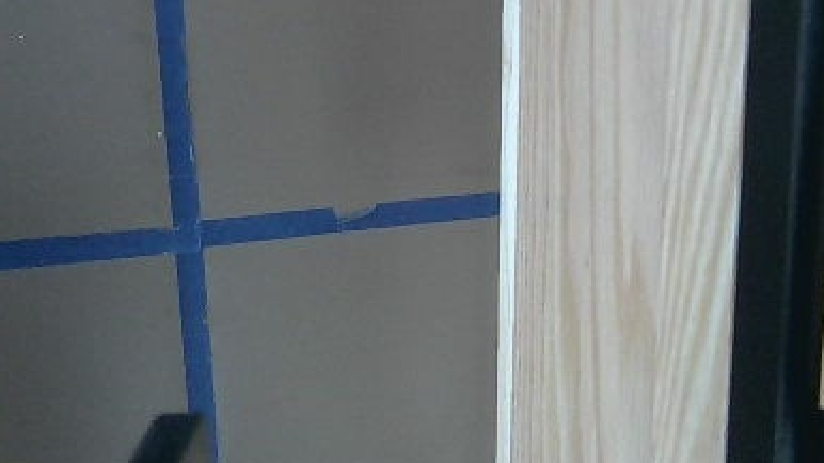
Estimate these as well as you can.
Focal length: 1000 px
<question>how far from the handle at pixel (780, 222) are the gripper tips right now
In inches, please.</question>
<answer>approximately 2.2 in</answer>
